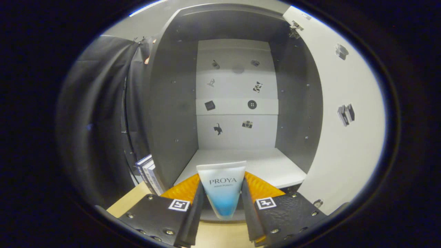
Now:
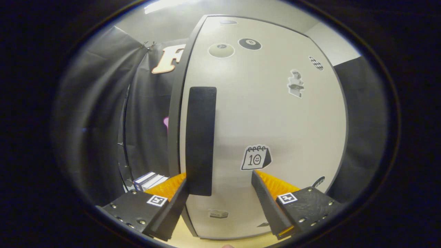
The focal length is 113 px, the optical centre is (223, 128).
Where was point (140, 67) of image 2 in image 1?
[134, 60]
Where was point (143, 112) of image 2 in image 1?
[141, 99]
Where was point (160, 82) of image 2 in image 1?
hidden
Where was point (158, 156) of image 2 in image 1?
hidden
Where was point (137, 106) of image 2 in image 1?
[135, 95]
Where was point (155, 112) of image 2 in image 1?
hidden
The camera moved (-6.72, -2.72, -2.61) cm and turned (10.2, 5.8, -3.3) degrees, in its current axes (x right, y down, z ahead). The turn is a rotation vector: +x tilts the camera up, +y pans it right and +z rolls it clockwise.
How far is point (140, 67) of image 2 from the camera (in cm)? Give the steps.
Same point in image 1: (134, 60)
Lens distortion: too large to triangulate
Depth by eye ≈ 49.1 cm
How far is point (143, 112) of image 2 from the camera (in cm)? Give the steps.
Same point in image 1: (141, 99)
Lens distortion: too large to triangulate
Depth by eye ≈ 50.6 cm
